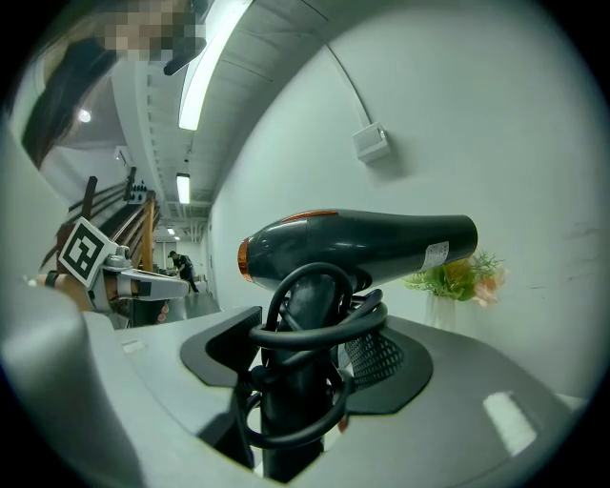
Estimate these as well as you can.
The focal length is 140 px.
[request] Can you tell me whether the surface at 387,210 or the hair dryer at 361,243 is closer to the camera?
[reply] the hair dryer at 361,243
[request] What's the 3D distance the surface at 184,218 to the hair dryer at 361,243?
[reply] about 4717 millimeters
[request] Is the surface at 418,233 located more distant from the camera compared to the surface at 184,218?
[reply] no
[request] Order the surface at 396,325 and the surface at 361,148 by distance to the camera: which is closest?
[reply] the surface at 396,325
[request] does the camera sit more than 250 millimeters from the surface at 385,204
[reply] yes
[request] 6000 millimeters: is the surface at 195,208 farther than that from the camera?
[reply] no
